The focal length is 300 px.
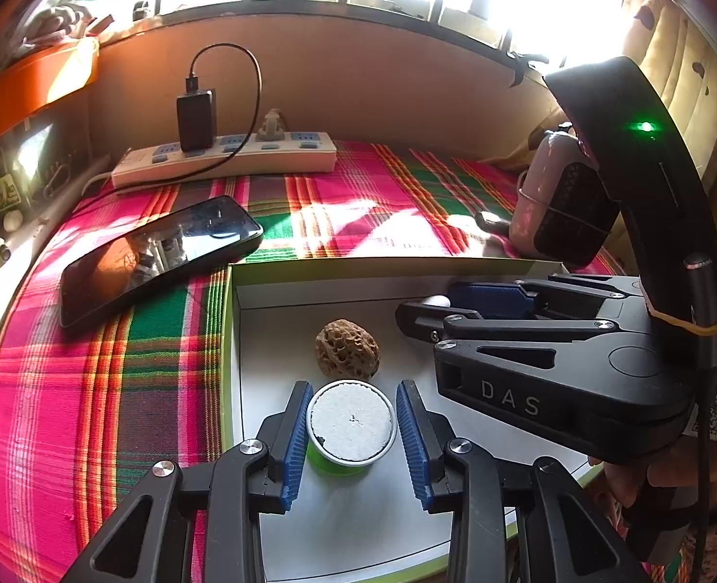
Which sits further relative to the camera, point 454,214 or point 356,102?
point 356,102

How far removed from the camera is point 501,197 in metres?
0.369

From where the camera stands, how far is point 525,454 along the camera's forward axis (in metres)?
0.128

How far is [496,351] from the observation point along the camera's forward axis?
0.273 feet

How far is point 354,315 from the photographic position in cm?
17.2

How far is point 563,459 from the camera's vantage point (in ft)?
0.416

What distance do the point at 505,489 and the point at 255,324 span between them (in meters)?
0.140

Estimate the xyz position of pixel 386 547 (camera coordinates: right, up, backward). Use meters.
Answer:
(0.012, -0.106, -0.091)

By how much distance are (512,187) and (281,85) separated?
0.383m

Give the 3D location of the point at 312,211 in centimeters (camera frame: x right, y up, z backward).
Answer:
(-3.8, 6.7, -24.2)

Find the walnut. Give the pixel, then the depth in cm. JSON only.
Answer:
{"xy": [347, 348], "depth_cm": 12.7}

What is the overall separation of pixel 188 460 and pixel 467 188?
398mm

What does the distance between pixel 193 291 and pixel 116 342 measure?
6.0 cm

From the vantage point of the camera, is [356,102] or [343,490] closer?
[343,490]

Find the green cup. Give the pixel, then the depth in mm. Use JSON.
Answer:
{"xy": [351, 427], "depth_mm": 97}

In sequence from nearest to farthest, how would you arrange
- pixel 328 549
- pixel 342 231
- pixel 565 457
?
pixel 328 549 → pixel 565 457 → pixel 342 231

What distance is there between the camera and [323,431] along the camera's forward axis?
0.093 metres

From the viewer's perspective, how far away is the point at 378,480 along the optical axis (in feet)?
0.367

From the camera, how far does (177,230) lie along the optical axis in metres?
0.188
